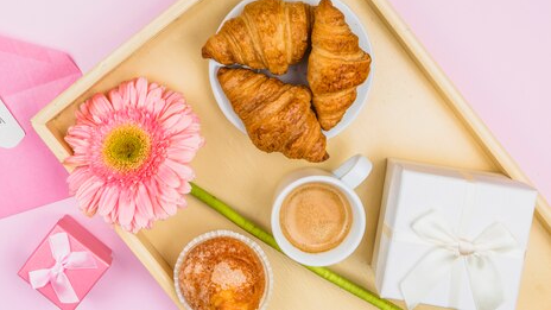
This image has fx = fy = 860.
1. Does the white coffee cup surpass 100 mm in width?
no
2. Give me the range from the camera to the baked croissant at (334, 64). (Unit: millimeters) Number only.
631
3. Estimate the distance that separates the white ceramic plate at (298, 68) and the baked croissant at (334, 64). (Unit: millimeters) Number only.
51
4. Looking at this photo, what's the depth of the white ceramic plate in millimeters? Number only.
677
